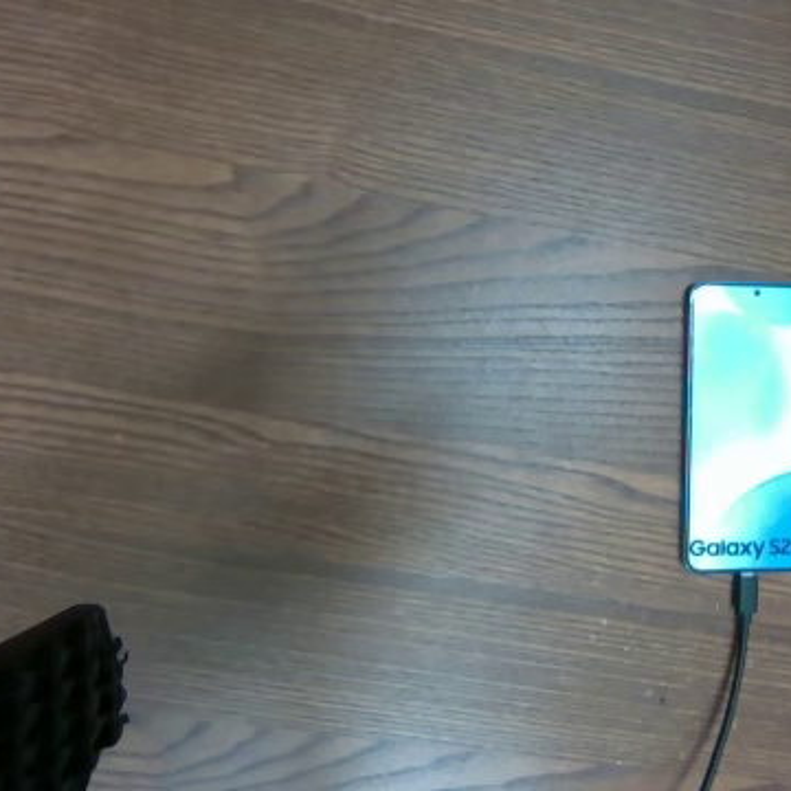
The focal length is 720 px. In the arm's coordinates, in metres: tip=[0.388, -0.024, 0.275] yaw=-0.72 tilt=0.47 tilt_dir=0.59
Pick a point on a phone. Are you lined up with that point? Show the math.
Phone: at (752, 319)
Spot straight below the gripper: (395, 456)
Error right in the picture ≈ 0.191 m
Error up in the picture ≈ 0.076 m
Picture right, in the arm's axes = (cos(yaw), sin(yaw)) = (cos(-0.72), sin(-0.72)) = (0.752, -0.659)
Picture up, in the arm's axes = (-sin(yaw), cos(yaw)) = (0.659, 0.752)
Move = error right × picture right + error up × picture up = 0.191 × (0.752, -0.659) + 0.076 × (0.659, 0.752) = (0.194, -0.069) m
Target = tip + move = (0.388, -0.024) + (0.194, -0.069) = (0.582, -0.093) m
Length of the move = √(0.194² + (-0.069)²) = 0.206 m
Lined up (within 0.02 m)? 0.206 ≥ 0.02, so no
